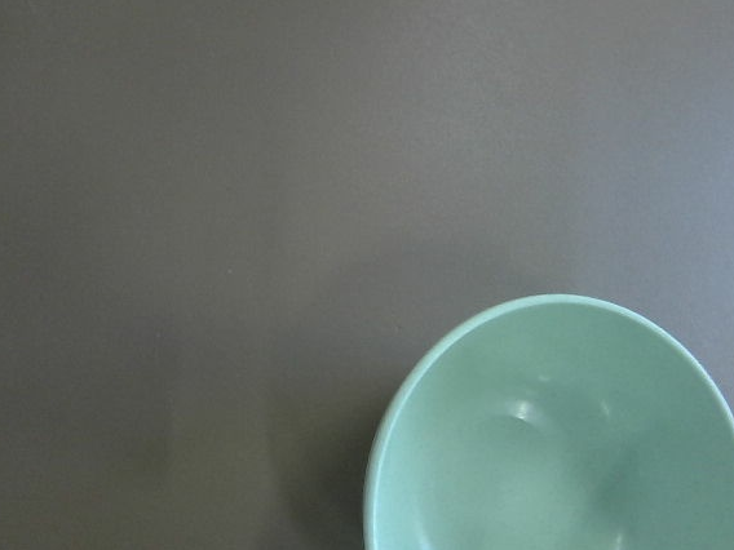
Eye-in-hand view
Relative to the camera, pixel (576, 61) sits at a depth of 0.279 meters.
The estimated depth of pixel (233, 20) from the camera is 0.241 meters.
Along the camera's viewing axis, pixel (686, 65) is 0.296 meters out.
Pixel (204, 216) and pixel (650, 202) differ in depth, and the closer of them is pixel (204, 216).
